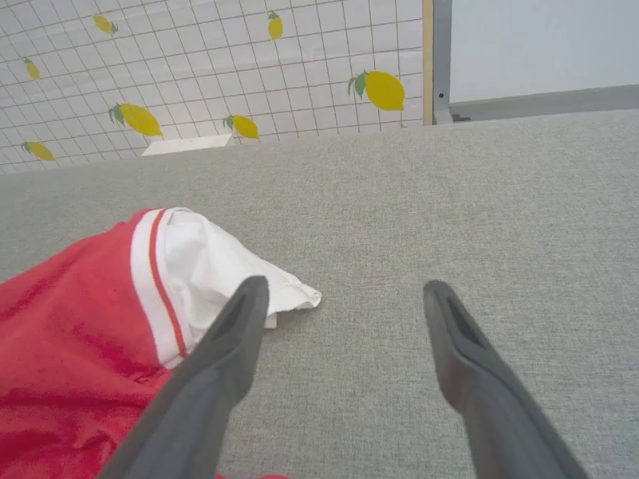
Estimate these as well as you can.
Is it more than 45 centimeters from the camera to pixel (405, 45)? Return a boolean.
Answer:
true
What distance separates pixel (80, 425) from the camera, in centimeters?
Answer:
17.9 centimeters
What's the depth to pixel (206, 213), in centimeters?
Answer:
32.4 centimeters
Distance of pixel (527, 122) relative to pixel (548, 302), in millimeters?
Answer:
224 millimeters
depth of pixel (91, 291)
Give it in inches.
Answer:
8.0 inches
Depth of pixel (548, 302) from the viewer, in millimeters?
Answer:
206 millimeters
